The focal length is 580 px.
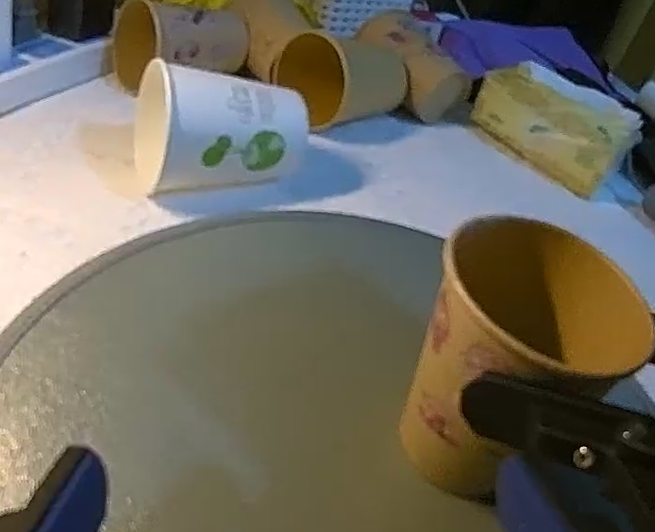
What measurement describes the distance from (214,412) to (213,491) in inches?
1.32

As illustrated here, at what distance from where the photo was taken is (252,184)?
331 millimetres

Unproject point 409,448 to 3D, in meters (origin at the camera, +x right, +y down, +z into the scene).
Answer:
(0.031, 0.067, 0.206)

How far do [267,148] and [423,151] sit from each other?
0.15 metres

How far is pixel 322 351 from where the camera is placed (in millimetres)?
243

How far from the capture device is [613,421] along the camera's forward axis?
12.4cm

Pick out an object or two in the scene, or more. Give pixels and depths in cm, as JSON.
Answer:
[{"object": "power strip", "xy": [19, 74], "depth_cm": 33.9}]

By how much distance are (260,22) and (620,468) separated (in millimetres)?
403

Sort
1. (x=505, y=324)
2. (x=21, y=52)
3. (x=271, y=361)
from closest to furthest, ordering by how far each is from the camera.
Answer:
(x=505, y=324), (x=271, y=361), (x=21, y=52)

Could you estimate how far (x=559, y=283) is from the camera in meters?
0.20

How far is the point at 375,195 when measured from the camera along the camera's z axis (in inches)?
13.91

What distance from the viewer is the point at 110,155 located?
0.33 metres

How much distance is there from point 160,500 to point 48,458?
0.139 feet

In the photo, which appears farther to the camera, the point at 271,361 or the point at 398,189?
the point at 398,189

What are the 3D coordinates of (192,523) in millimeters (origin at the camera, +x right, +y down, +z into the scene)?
(-43, 83, 170)

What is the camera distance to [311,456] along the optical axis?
20.2 centimetres

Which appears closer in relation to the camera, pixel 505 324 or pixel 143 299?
pixel 505 324

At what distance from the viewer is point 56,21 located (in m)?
0.38
